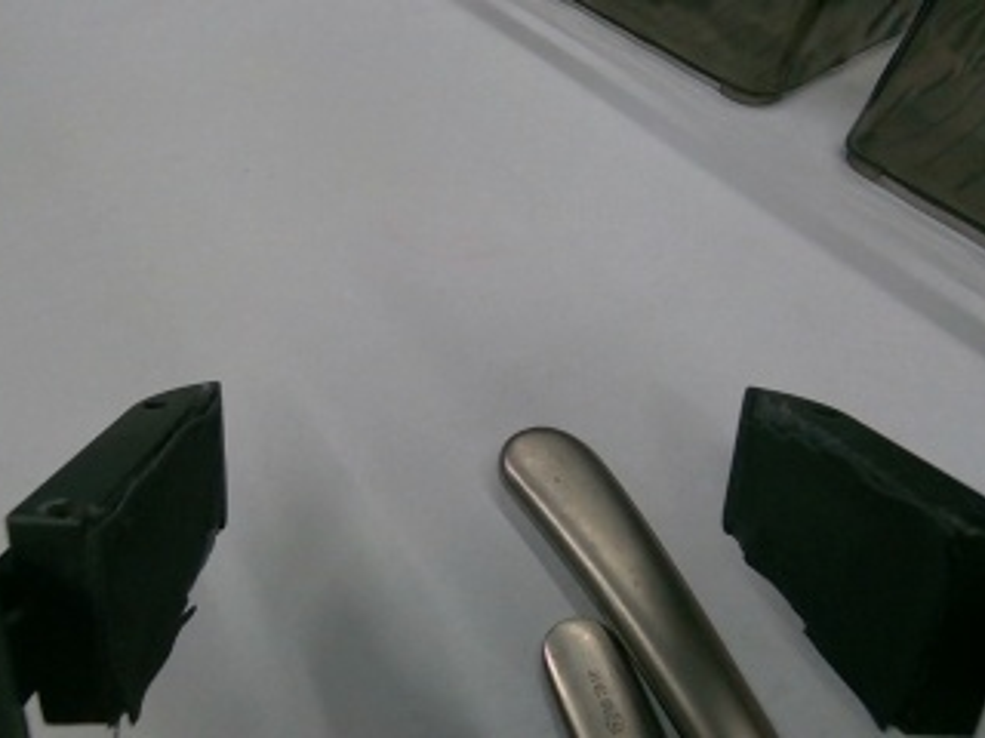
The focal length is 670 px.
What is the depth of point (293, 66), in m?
0.216
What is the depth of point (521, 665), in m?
0.108
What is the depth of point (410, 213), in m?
0.173
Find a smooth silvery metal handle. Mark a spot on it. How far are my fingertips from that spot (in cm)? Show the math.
Where the fingertips would meet: at (461, 407), depth ≈ 11.2 cm
Smooth silvery metal handle: at (564, 487), depth ≈ 12.3 cm
Ahead = object depth − fingertip depth = 12.3 − 11.2 = 1.1 cm
Right of the fingertips ≈ 2.0 cm
Down from the fingertips ≈ 1.5 cm
Straight-line distance = √(ahead² + right² + down²) = √(1.1² + 2.0² + 1.5²) = 2.7 cm
